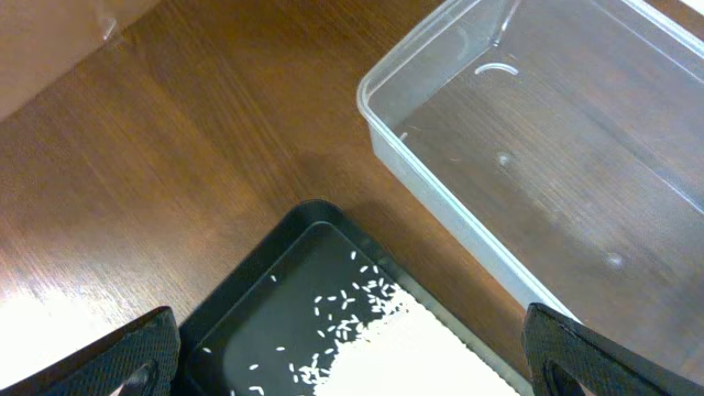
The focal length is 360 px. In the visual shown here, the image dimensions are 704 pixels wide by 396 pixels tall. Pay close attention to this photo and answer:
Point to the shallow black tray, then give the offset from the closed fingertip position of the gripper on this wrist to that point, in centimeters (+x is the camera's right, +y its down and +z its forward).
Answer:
(275, 287), offset (-6.3, 4.0, 19.8)

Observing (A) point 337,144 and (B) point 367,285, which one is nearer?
(B) point 367,285

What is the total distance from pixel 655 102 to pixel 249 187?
330mm

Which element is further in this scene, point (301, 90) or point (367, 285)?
point (301, 90)

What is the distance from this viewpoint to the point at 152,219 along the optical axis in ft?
1.035

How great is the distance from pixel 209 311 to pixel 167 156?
0.494 ft

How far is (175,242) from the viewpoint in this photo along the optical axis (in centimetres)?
31.0

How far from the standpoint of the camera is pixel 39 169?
33.2 centimetres

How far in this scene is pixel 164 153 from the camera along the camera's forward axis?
330mm

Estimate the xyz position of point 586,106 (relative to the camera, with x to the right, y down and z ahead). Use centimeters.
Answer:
(20.8, -8.2, 31.5)

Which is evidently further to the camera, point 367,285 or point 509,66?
point 509,66

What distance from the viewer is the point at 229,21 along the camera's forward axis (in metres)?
0.362

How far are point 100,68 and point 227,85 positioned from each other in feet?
0.439

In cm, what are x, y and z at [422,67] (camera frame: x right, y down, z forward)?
(5.3, -9.9, 27.0)

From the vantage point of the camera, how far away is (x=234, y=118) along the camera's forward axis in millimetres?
336

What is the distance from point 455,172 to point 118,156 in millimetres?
310

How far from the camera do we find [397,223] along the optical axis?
304 mm

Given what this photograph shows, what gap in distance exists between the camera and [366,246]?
0.951 feet
